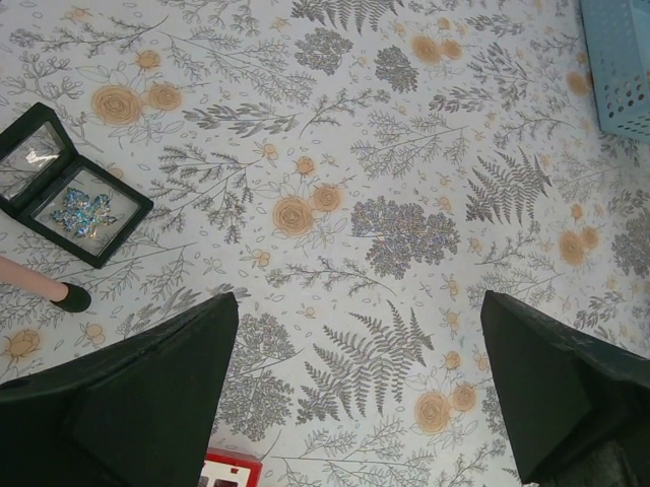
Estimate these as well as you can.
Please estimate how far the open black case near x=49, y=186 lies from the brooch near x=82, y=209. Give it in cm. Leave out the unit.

3.0

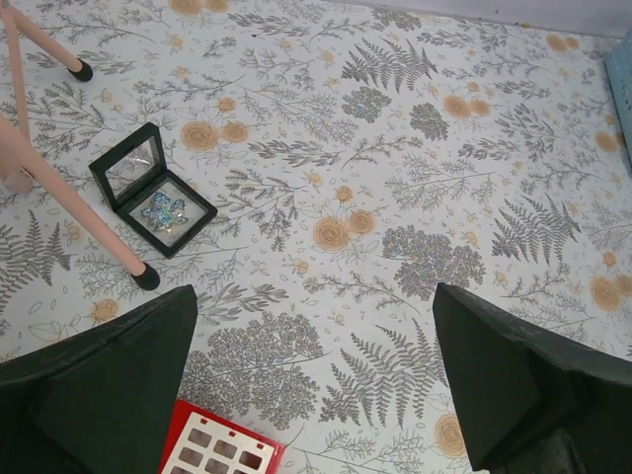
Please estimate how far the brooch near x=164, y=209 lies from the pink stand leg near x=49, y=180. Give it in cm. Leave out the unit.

14.7

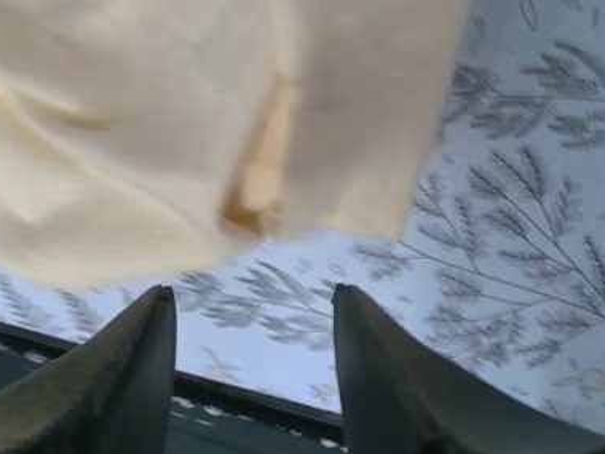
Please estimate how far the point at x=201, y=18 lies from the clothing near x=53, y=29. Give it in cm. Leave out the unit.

7.0

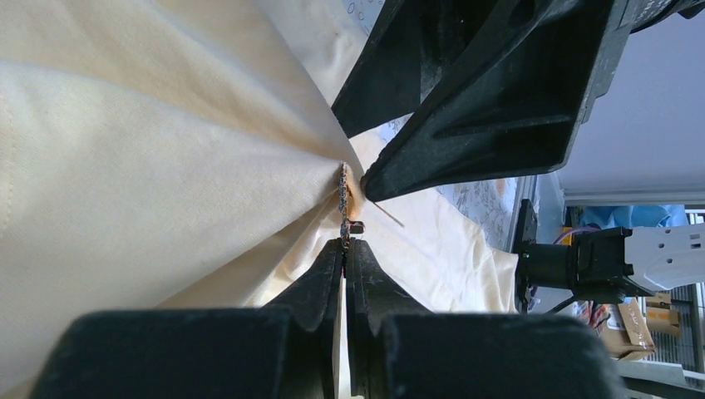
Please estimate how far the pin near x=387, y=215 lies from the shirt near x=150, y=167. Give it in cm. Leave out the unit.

17.0

